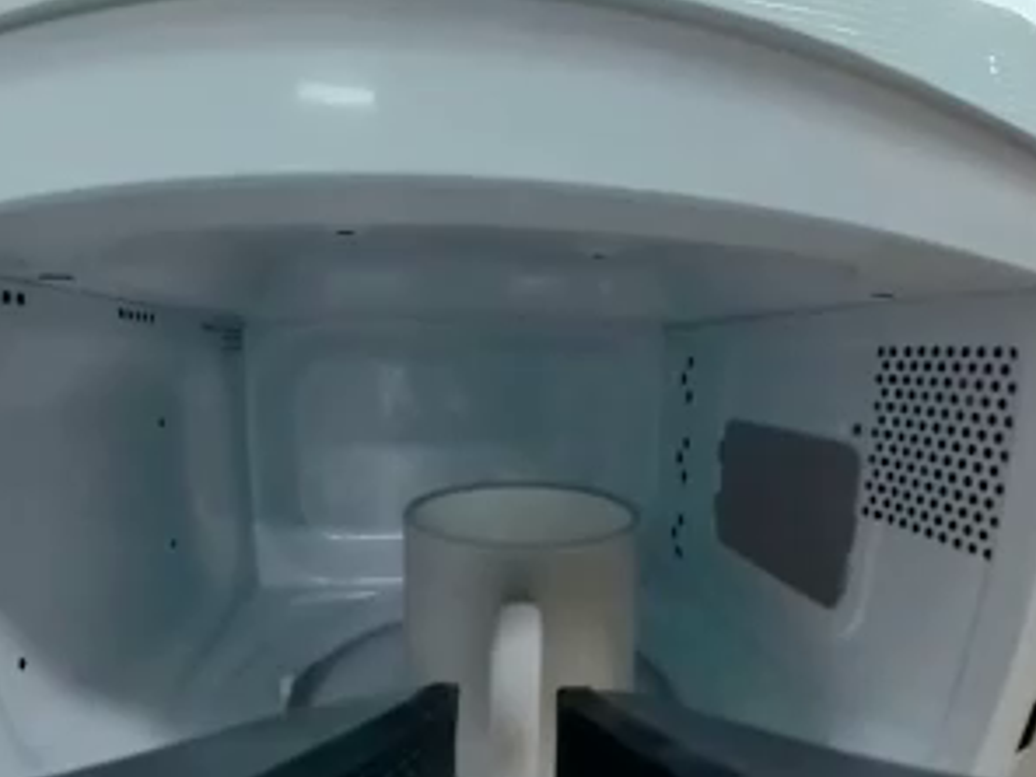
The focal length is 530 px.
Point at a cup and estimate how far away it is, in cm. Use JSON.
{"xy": [519, 575], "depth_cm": 13.9}
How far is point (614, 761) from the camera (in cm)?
6.5
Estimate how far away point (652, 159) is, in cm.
7.5
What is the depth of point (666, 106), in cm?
7.3
